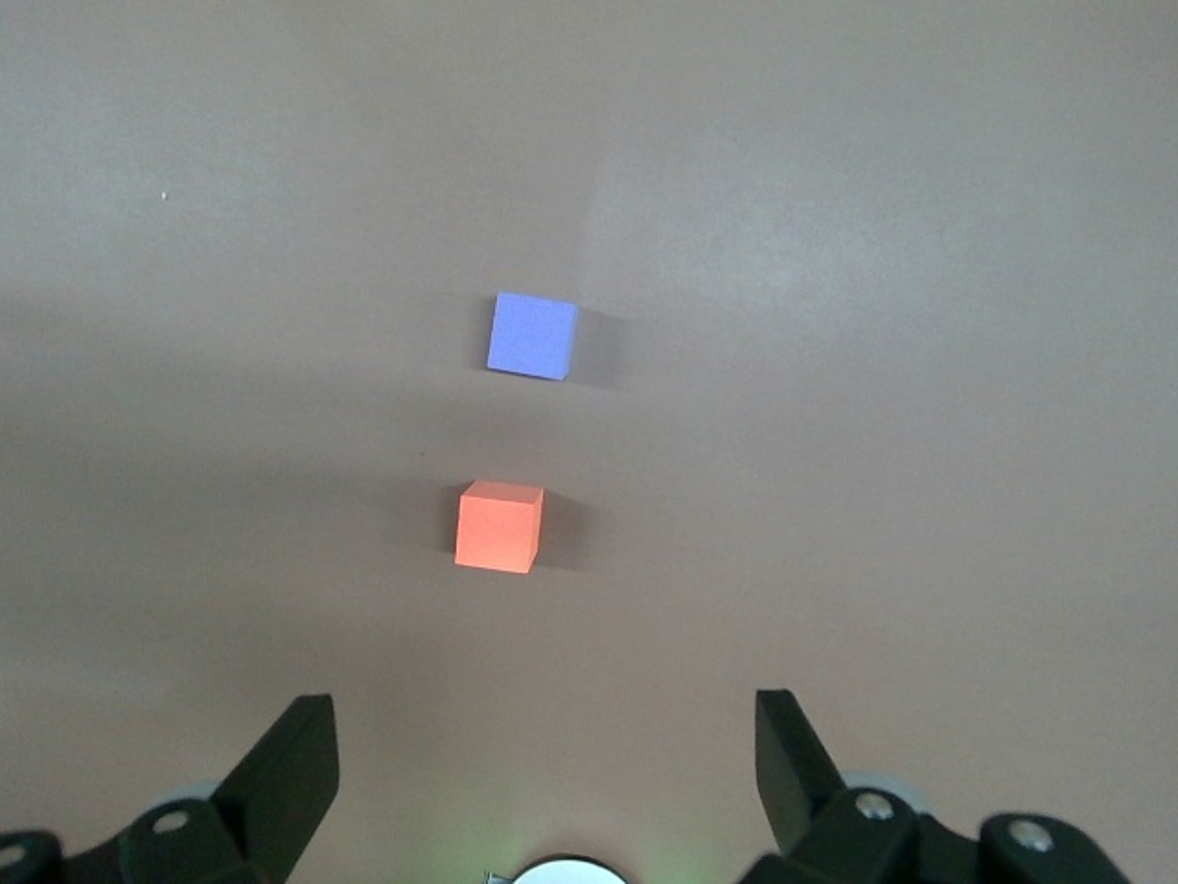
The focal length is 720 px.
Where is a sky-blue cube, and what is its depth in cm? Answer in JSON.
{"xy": [534, 330], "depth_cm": 56.1}
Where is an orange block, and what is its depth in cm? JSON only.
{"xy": [497, 511], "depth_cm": 58.9}
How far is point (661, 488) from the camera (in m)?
0.639
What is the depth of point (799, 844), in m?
0.100
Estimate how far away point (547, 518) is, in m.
0.650
